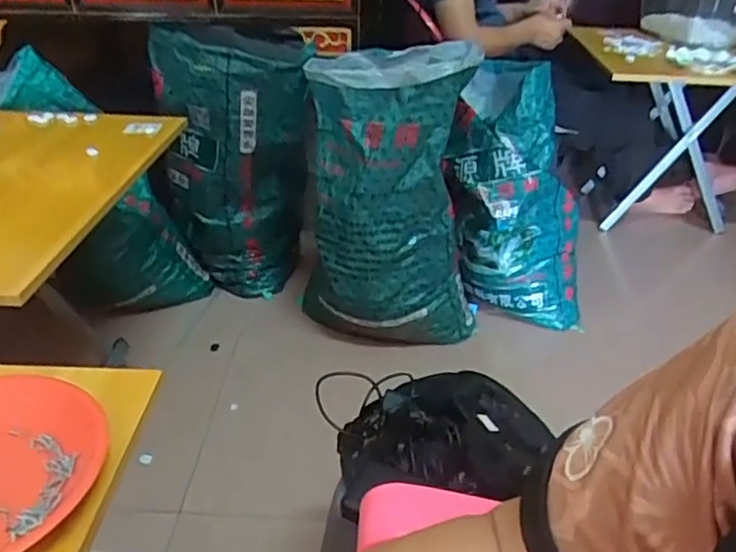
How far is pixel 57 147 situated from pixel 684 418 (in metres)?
1.12

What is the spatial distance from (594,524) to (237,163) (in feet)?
3.71

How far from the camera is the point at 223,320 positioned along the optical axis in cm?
139.3

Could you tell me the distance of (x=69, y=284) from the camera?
4.259 ft

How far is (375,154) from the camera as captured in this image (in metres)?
1.09

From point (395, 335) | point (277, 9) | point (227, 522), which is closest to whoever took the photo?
point (227, 522)

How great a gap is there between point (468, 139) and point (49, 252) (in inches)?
34.39

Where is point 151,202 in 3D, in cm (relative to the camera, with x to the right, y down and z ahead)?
(-46.7, -15.9, 136.4)

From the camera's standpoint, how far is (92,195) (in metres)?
1.22

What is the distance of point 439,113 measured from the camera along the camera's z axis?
106.3 centimetres

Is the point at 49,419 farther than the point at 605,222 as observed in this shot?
No

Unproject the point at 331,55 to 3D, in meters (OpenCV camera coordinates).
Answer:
(-0.069, -0.412, 1.183)

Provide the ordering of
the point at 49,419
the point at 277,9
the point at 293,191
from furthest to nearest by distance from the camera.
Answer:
the point at 293,191
the point at 277,9
the point at 49,419

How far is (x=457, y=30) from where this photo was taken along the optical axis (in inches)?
54.78

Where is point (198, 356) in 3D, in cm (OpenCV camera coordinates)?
(-35.0, 16.5, 130.4)

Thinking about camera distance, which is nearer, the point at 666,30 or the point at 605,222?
the point at 666,30

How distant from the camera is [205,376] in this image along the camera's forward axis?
1277 millimetres

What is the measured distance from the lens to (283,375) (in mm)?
1321

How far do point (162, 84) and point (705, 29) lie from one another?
1146mm

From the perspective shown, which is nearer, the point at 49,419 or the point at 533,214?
the point at 49,419

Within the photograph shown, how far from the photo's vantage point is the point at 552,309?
1.36 meters

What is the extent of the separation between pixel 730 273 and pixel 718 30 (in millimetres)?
597

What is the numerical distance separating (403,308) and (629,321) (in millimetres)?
667
